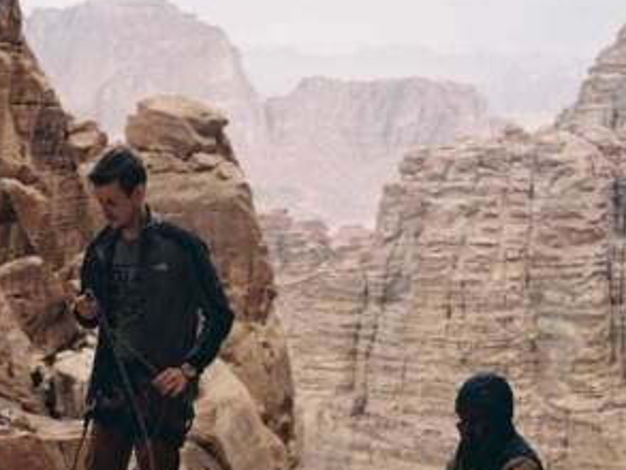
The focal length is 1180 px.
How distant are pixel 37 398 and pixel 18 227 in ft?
18.9

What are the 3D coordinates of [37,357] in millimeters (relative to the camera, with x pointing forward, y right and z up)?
(14992, -3562, -1591)

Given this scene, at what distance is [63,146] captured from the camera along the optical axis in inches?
781

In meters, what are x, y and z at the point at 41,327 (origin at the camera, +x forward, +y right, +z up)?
(17.29, -4.04, -1.39)

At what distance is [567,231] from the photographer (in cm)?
7503

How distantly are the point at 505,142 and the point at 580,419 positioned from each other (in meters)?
20.3

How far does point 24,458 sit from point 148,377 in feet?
5.51

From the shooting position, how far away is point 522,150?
79.7 m

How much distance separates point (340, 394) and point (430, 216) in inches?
518

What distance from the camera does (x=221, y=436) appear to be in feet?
48.2

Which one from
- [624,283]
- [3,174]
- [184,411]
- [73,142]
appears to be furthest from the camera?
[624,283]

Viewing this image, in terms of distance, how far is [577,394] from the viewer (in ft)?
237

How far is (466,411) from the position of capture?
21.4ft

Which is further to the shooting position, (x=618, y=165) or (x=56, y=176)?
(x=618, y=165)

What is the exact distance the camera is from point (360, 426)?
7572 centimetres

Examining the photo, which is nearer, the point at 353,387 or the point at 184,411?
the point at 184,411

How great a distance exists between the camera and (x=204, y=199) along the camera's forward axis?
77.2ft

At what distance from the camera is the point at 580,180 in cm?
7500

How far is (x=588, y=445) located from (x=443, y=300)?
13.5 metres

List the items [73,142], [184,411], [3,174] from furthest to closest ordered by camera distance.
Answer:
1. [73,142]
2. [3,174]
3. [184,411]

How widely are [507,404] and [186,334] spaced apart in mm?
1780

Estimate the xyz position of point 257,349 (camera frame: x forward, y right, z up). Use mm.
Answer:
(22929, -1082, -2222)

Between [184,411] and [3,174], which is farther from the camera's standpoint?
[3,174]
